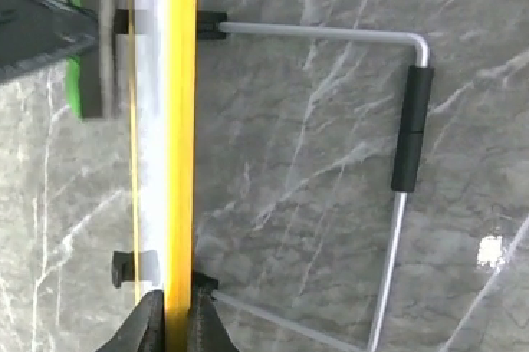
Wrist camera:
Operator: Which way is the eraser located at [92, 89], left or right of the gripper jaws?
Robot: left
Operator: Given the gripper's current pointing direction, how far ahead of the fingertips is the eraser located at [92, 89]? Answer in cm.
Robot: 14 cm
